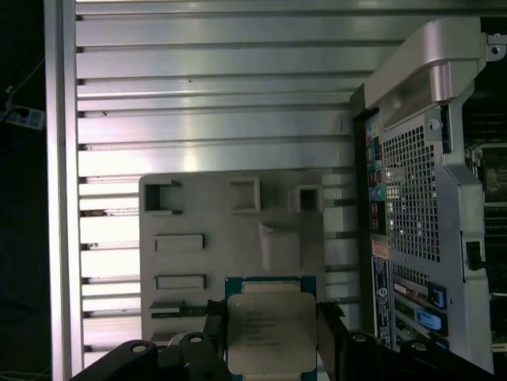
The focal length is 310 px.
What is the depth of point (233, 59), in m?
0.383
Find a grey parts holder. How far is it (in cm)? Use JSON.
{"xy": [214, 226], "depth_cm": 36.9}
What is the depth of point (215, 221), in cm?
36.9
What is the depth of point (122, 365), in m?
0.091
